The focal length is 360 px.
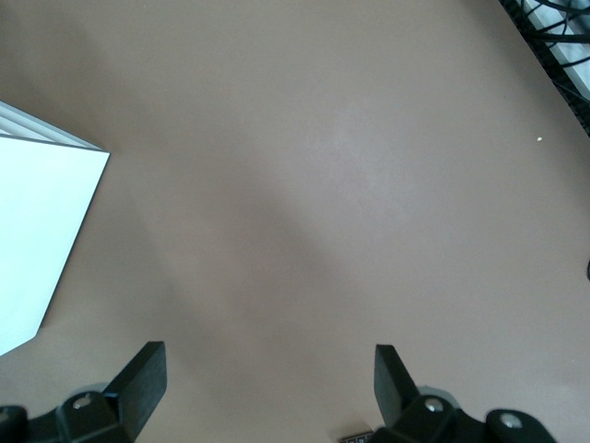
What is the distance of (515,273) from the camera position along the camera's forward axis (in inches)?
21.50

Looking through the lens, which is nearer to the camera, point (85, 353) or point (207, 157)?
point (207, 157)

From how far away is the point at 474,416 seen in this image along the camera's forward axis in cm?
57.7

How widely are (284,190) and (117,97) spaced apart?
1.002 feet

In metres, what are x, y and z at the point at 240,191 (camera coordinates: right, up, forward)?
(-0.090, 0.050, 0.565)

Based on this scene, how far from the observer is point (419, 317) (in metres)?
0.565

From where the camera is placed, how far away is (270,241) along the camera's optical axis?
57.1 centimetres

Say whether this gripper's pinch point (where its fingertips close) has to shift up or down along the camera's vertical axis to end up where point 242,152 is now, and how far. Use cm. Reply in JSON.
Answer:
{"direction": "up", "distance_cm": 16.9}

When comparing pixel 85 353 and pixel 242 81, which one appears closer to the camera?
pixel 242 81

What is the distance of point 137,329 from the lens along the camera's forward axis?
60.7 centimetres

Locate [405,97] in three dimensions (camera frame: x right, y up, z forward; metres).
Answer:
(0.161, 0.187, 0.529)

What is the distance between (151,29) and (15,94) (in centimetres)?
25.3

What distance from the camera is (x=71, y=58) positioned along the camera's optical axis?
0.563m

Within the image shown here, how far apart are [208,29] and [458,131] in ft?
1.338

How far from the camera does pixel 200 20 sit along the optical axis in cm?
54.0

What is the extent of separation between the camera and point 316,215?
56.0 centimetres

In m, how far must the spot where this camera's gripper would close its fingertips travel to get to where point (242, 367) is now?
0.479

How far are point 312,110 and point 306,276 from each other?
0.259 metres

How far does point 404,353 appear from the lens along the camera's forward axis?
0.574 m

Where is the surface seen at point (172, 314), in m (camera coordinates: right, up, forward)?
(-0.209, -0.154, 0.599)

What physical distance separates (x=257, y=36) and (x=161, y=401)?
2.051ft

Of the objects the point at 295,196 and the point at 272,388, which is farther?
the point at 272,388

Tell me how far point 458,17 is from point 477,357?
51.7 cm

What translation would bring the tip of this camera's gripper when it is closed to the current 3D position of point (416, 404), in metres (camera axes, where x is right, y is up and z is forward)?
(0.046, 0.005, -0.058)

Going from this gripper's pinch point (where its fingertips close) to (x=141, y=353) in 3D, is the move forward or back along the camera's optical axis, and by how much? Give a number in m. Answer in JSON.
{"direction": "back", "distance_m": 0.027}
